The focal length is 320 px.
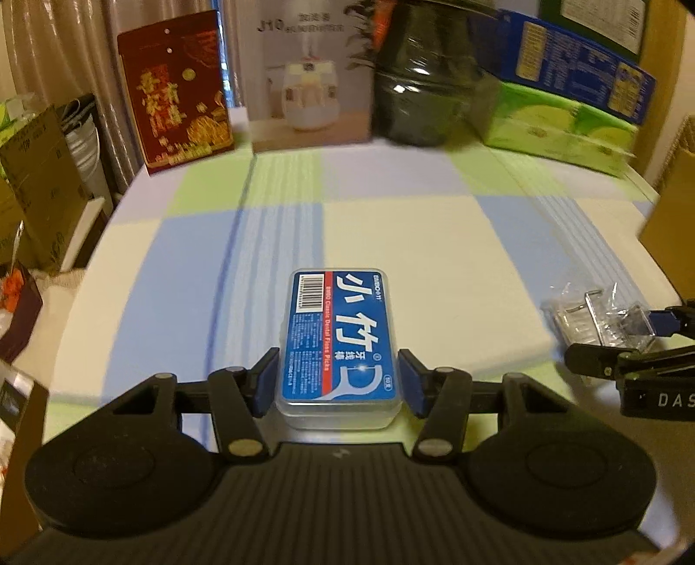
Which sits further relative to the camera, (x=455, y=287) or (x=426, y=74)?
(x=426, y=74)

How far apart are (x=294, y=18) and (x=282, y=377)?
11.74 inches

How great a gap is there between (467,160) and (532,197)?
88 mm

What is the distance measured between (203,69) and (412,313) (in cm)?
29.1

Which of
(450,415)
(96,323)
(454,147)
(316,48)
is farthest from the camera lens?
(454,147)

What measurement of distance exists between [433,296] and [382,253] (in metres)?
0.05

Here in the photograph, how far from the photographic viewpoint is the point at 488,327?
7.53 inches

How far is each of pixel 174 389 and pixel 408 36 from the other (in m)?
0.35

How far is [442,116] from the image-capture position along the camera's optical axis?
0.31 m

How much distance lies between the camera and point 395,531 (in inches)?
1.55

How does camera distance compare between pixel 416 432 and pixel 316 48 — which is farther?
pixel 316 48

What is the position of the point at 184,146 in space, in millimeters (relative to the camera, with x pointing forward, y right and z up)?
(301, -169, 141)

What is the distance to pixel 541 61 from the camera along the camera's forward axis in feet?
0.87

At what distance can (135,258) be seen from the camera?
0.23m

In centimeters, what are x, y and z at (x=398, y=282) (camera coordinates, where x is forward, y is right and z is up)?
(21.6, 3.9, -0.4)

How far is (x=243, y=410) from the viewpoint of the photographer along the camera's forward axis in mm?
75

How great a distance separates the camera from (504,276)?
22.0cm

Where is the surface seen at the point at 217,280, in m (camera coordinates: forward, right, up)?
(0.214, -0.085, -0.003)

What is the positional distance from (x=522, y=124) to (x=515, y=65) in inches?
3.12

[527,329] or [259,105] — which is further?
[259,105]

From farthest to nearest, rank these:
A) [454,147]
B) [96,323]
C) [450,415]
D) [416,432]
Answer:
1. [454,147]
2. [96,323]
3. [416,432]
4. [450,415]

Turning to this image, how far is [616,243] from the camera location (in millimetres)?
253

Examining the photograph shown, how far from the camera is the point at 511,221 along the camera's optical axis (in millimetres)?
264
